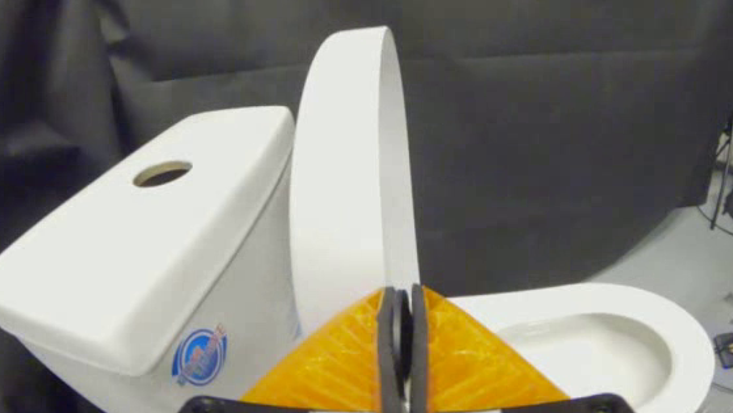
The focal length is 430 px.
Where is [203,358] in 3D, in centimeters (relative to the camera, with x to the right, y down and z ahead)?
(-8.9, 9.8, 21.1)

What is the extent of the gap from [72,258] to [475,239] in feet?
2.345

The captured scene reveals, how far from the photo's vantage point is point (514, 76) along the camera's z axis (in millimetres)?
632

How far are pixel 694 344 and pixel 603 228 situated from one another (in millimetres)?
573

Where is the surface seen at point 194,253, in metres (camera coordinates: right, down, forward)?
(-0.091, 0.032, 0.216)

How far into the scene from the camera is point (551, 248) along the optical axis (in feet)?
2.866

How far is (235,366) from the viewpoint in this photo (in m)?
0.239

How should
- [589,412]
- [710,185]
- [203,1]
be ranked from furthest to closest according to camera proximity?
1. [710,185]
2. [203,1]
3. [589,412]

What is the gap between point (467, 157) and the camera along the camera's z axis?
70.3 centimetres

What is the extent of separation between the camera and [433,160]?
0.694 metres

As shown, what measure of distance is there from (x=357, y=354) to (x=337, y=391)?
0.058 ft

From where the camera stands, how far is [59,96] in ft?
1.242

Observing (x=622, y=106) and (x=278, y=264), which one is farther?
(x=622, y=106)

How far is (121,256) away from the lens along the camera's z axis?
0.657 ft

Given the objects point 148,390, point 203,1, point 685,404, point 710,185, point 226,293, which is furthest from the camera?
point 710,185

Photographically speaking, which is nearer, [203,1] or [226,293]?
[226,293]

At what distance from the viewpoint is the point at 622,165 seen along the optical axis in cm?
79.6

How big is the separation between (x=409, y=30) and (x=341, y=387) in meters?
0.582

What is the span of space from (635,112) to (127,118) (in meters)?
0.899

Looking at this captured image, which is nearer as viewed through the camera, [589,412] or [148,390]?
[589,412]

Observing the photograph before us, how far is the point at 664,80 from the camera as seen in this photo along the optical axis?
0.699 m

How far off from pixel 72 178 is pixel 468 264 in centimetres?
70.7

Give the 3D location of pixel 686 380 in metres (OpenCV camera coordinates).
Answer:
(0.327, 0.242, 0.332)
